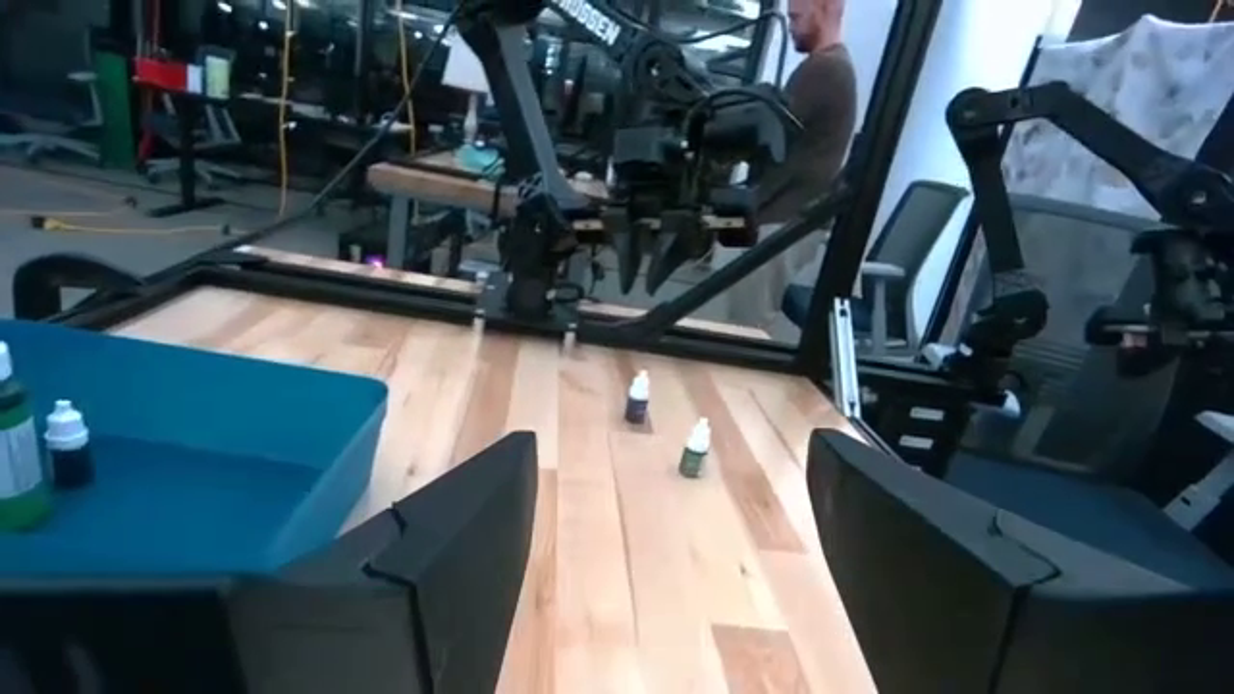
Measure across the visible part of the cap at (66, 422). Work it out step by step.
True size ≈ 2.8 cm
Edge pixels: (66, 400), (66, 450)
Apparent size = 450 - 400 = 50 px
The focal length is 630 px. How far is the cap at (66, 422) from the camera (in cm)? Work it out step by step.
Distance = focal length × true size / apparent size = 630 × 2.8 / 50 = 35.3 cm
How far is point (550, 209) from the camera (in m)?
0.68
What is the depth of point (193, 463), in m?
0.40
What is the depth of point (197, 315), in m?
0.62
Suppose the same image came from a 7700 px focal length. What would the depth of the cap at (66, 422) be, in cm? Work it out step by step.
Distance = focal length × true size / apparent size = 7700 × 2.8 / 50 = 431.2 cm
